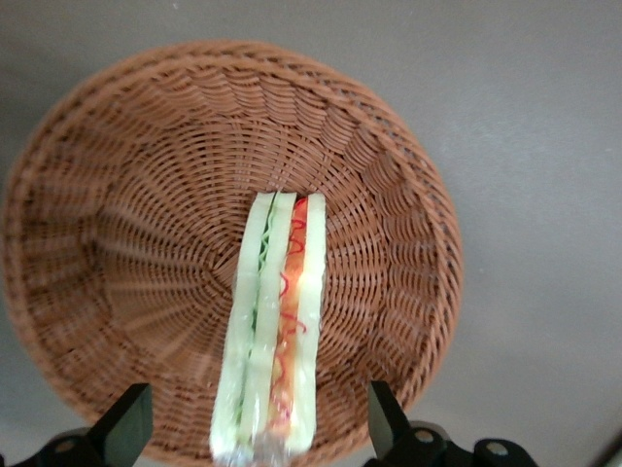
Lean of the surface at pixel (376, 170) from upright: 29 deg
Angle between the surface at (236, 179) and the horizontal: 1 deg
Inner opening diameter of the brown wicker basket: 26.9cm
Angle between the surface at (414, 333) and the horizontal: 59 deg
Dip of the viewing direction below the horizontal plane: 76 deg
